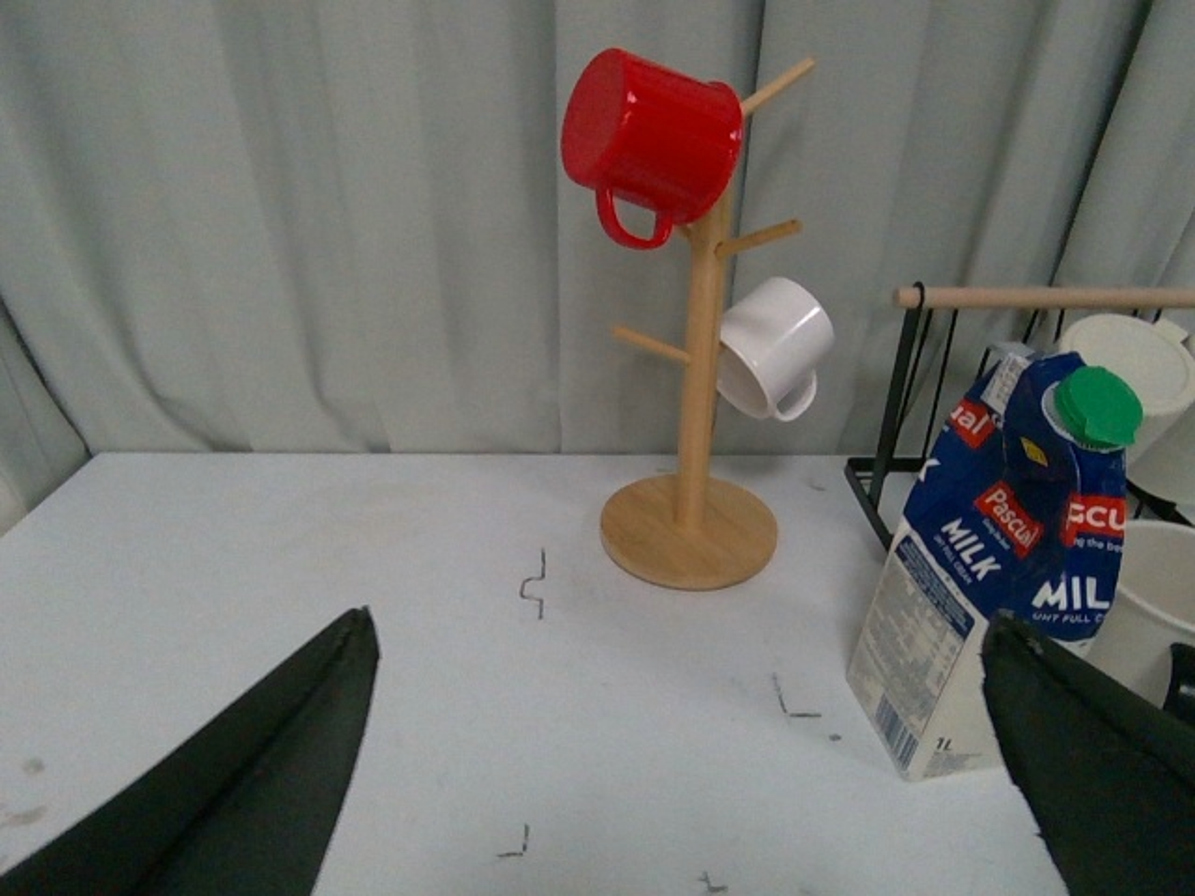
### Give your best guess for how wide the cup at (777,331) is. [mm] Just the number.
66

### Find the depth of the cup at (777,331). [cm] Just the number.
46.4

